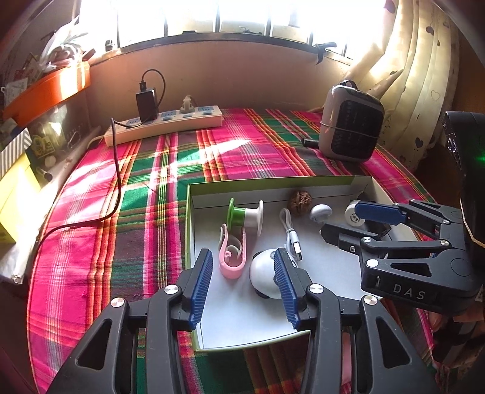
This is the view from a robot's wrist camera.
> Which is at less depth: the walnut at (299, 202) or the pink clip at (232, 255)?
pink clip
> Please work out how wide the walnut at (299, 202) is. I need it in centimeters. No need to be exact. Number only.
3
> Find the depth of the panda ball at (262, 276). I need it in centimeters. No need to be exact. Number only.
13
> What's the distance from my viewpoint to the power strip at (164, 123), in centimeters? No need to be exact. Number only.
32
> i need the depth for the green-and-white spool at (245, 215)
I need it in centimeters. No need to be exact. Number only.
17
